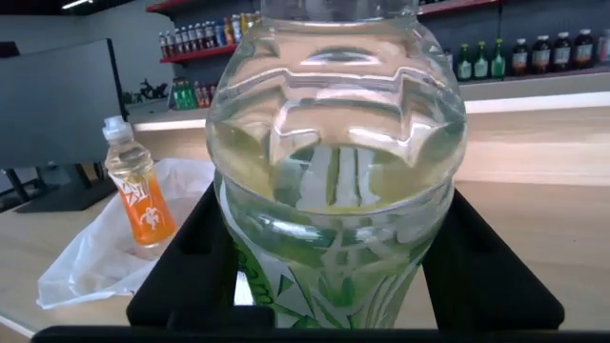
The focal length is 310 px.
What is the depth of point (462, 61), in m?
1.799
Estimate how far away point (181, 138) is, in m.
0.903
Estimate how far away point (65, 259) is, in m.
0.502
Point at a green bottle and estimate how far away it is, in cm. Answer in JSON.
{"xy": [498, 62], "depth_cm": 172.1}
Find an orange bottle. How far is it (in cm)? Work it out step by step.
Location: (128, 157)
Edge pixels: (111, 117), (160, 243)
Apparent span = √((160 − 111)² + (243 − 117)²) = 135 px
Actual span ≈ 22.6 cm
Depth = focal length × actual span / apparent span = 310 × 22.6 / 135 = 51.9 cm
